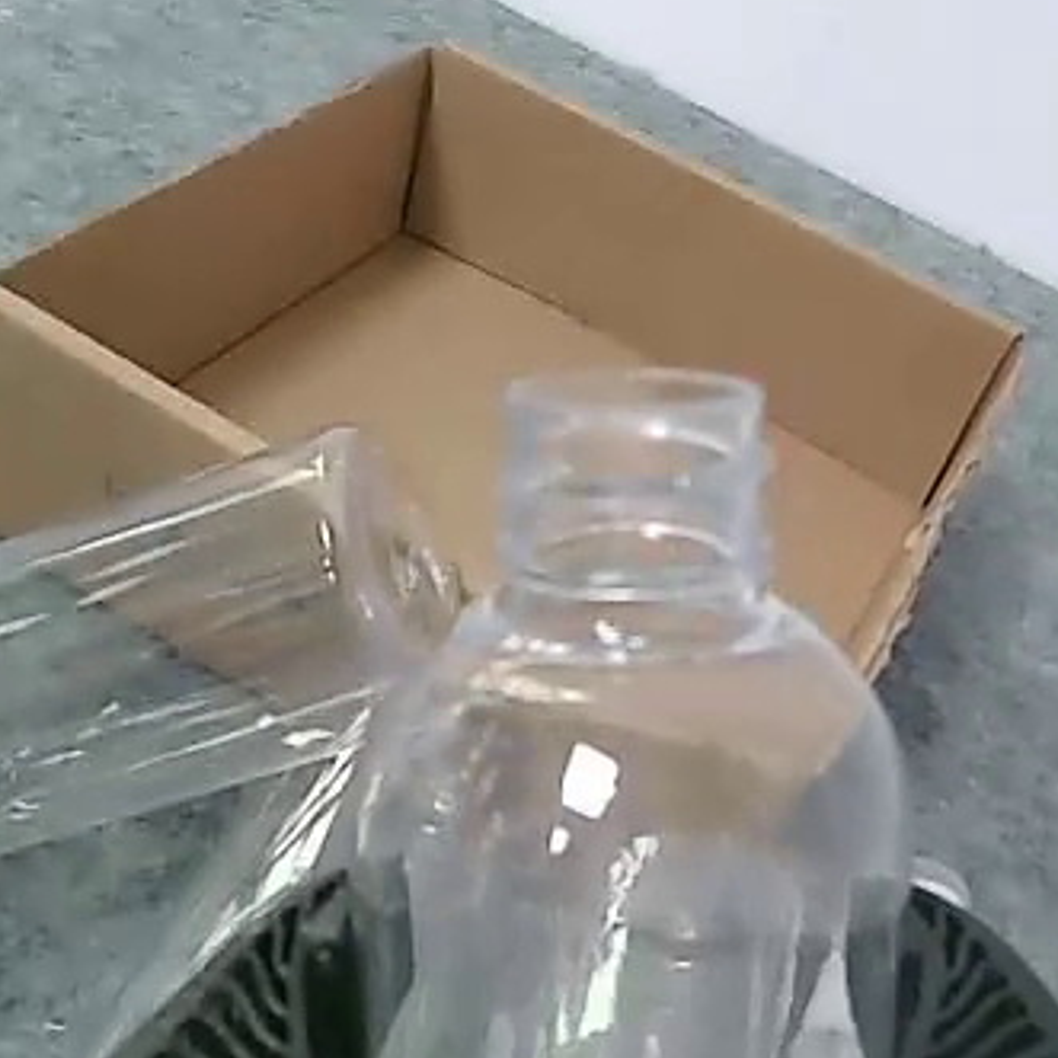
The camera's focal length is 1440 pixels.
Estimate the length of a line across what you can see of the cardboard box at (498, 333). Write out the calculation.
Physical size ≈ 21.6 cm
Opposite edges: (22, 259), (994, 412)
Size in pixels = √((994 − 22)² + (412 − 259)²) = 984 px
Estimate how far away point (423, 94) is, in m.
0.381
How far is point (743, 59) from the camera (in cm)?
52.6
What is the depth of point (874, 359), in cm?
36.9
